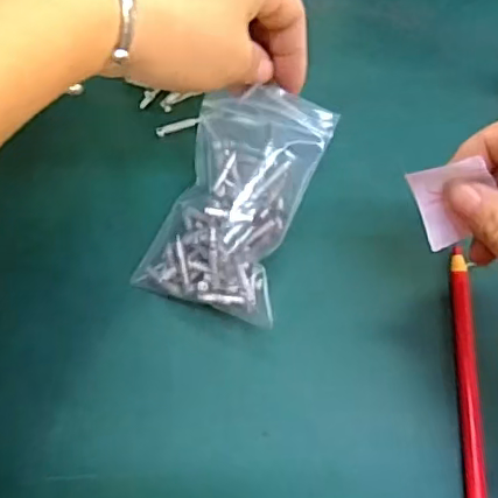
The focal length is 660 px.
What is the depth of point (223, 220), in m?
0.31
